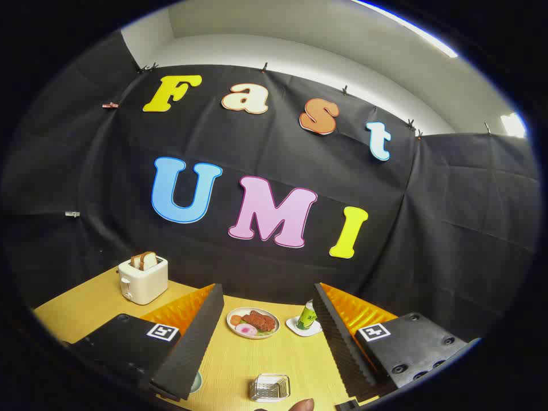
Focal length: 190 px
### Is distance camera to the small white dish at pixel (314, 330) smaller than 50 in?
yep

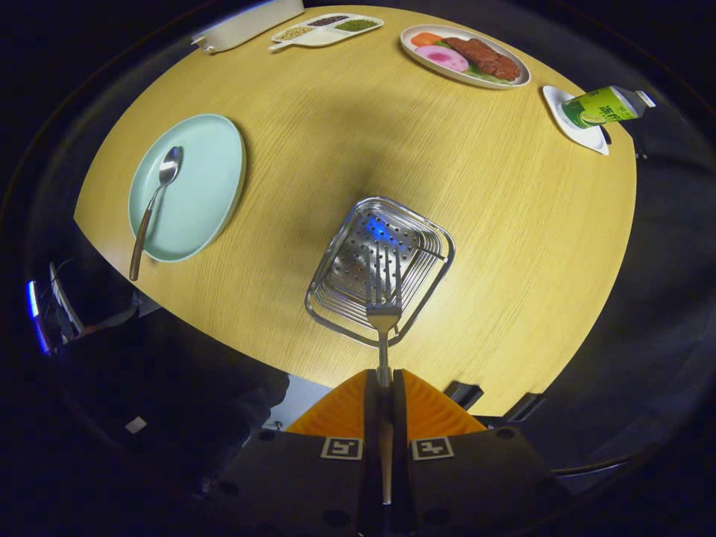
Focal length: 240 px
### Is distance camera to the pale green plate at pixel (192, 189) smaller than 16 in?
yep

